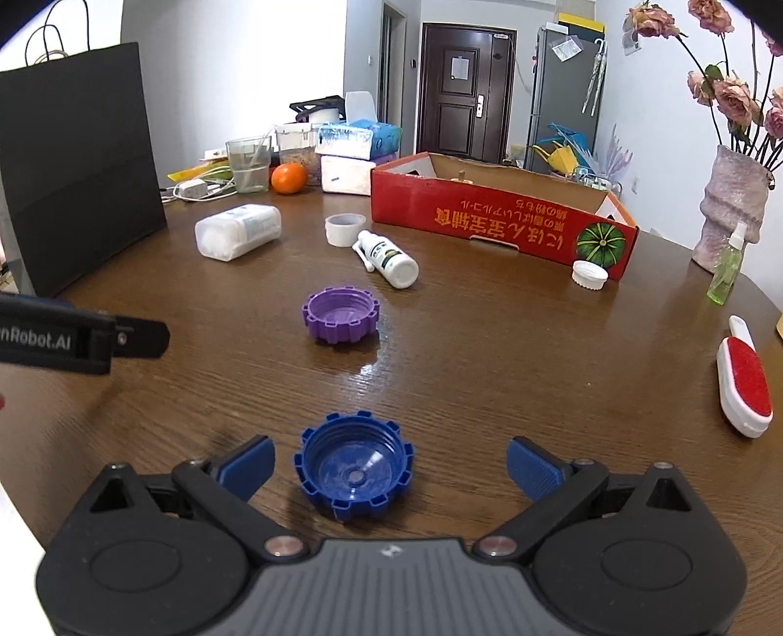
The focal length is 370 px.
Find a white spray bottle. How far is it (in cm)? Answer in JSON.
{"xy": [389, 260], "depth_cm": 30.2}
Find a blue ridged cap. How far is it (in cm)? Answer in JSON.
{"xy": [353, 465], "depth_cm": 16.3}
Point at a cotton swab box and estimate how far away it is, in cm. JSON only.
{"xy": [238, 231], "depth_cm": 33.7}
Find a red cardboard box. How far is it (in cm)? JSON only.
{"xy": [490, 215], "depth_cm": 38.3}
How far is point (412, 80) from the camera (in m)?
3.501
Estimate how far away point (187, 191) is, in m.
0.557
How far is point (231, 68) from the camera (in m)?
2.193
